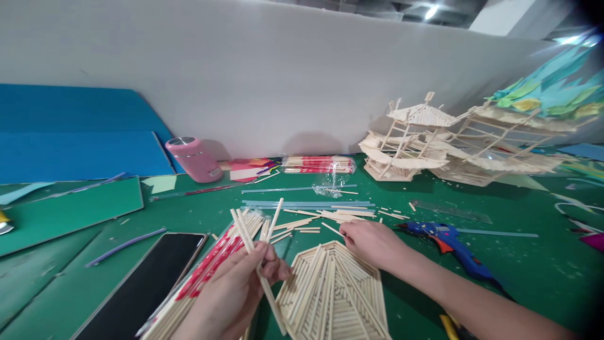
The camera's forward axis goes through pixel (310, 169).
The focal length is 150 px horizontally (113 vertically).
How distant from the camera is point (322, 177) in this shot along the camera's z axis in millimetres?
409

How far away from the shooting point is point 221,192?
364 mm

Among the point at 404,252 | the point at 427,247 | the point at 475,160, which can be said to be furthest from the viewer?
the point at 475,160

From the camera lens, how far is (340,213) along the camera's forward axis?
331 mm

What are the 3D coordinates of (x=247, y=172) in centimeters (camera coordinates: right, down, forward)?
(-18.0, 1.2, 42.3)

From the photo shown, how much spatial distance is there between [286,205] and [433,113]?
41.1cm

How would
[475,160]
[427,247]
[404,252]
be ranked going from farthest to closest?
[475,160] > [427,247] > [404,252]

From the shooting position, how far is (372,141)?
0.45 metres

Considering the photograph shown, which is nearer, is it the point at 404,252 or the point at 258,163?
the point at 404,252

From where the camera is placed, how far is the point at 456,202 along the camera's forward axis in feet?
1.27

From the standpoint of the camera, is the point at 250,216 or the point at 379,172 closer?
the point at 250,216

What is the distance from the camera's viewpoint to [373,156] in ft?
1.27

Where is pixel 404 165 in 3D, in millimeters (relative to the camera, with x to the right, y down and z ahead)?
(222, -11, 350)

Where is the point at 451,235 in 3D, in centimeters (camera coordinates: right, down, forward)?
(26.9, 16.7, 28.2)

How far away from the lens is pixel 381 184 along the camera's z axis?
1.416 feet

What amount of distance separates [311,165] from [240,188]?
21.1 cm

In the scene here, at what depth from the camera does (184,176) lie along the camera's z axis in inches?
16.39

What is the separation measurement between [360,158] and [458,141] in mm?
318

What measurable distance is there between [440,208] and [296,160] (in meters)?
0.41

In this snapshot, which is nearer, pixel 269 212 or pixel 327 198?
pixel 269 212

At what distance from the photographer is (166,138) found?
35.7 cm

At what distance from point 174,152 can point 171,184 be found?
14.5 centimetres

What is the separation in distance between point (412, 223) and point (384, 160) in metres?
0.19
